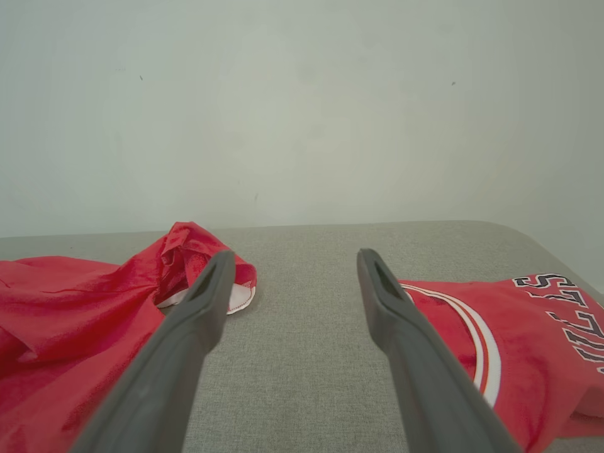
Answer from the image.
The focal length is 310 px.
* **depth of the spot at (109, 284) (cm):** 27.8
* **camera range to the spot at (547, 356) (cm):** 19.8
* **distance between the spot at (228, 93) and the spot at (547, 356) (cm):** 56.0
* **the spot at (207, 75) depth from viewpoint (cm):** 53.7
* **the spot at (228, 93) depth estimate (cm):** 54.9
* **range to the spot at (119, 255) (cm):** 41.8
* **viewer distance to the spot at (14, 297) (cm):** 26.3
